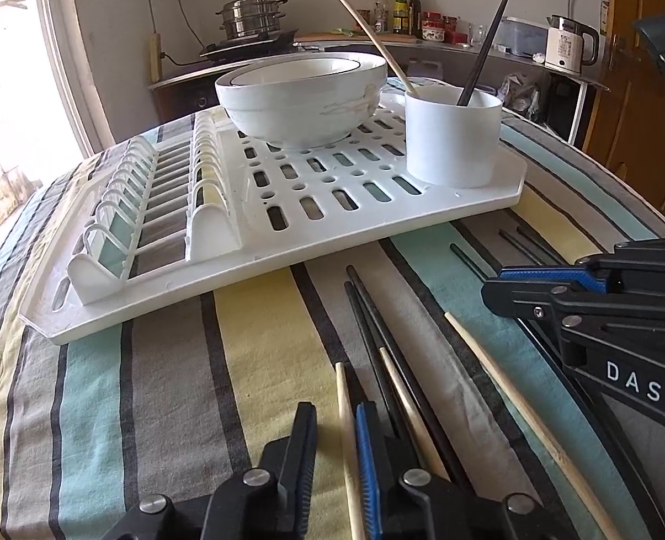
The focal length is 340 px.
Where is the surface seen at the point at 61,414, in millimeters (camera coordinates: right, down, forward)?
(-144, 68, 123)

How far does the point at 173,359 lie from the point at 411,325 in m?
0.12

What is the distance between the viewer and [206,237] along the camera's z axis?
17.7 cm

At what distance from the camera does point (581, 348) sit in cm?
8.7

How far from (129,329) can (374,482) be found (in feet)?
0.51

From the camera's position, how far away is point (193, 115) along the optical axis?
46.3cm

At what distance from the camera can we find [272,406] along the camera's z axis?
0.419 ft

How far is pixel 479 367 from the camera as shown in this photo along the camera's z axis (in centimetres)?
13.3

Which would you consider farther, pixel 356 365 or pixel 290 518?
pixel 356 365

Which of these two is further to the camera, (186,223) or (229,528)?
(186,223)

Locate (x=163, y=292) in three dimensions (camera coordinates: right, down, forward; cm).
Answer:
(-8.7, 0.9, 15.9)

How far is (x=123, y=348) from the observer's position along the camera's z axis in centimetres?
15.3

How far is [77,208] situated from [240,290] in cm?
24.9

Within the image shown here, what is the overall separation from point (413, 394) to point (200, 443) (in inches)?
3.49

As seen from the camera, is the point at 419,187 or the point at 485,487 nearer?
the point at 485,487

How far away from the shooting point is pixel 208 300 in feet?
0.57

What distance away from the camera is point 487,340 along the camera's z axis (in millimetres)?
143

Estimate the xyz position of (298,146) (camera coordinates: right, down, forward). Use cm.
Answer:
(-3.0, -11.1, 29.1)

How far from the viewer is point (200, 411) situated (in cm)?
12.6

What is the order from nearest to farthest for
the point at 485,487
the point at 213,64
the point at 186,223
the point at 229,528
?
1. the point at 229,528
2. the point at 485,487
3. the point at 186,223
4. the point at 213,64

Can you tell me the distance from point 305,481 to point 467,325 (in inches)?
4.18

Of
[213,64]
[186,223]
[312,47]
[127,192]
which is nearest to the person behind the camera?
[186,223]

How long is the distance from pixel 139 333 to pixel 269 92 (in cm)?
18.7
